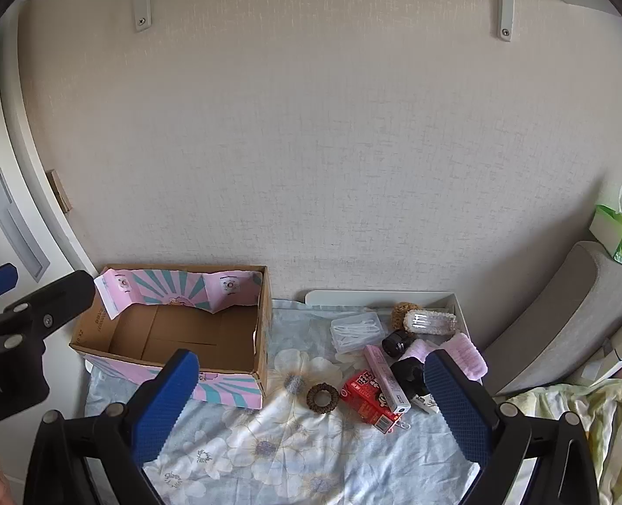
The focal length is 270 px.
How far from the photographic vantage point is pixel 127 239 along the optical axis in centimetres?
34.8

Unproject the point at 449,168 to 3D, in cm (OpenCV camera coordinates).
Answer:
(15.5, -9.7, 26.2)

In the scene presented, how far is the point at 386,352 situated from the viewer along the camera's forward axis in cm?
36.6

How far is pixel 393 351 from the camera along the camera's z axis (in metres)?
0.354

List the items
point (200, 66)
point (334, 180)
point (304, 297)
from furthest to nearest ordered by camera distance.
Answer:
point (304, 297)
point (334, 180)
point (200, 66)

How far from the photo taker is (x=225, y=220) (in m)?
0.328

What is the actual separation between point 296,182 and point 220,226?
0.385 feet

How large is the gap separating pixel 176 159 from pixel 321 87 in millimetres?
177

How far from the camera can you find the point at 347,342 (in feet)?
1.263

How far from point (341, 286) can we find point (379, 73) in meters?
0.288

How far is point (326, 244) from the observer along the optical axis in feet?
1.141

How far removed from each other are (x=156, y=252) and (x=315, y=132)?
29.1 centimetres

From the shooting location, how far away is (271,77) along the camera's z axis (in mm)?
213

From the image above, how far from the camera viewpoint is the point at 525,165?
0.239m

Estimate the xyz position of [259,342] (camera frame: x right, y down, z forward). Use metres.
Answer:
(-0.058, 0.101, 0.288)

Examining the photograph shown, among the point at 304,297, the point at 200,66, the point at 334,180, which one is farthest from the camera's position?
the point at 304,297

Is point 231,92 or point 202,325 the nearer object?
point 231,92

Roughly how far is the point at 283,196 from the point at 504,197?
0.919 feet

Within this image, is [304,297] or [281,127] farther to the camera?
[304,297]

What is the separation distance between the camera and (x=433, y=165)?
0.263 meters

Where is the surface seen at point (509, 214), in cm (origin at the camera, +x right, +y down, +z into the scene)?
(26.7, -5.7, 28.9)

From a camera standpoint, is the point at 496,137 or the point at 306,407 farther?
the point at 306,407

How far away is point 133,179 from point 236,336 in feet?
0.889
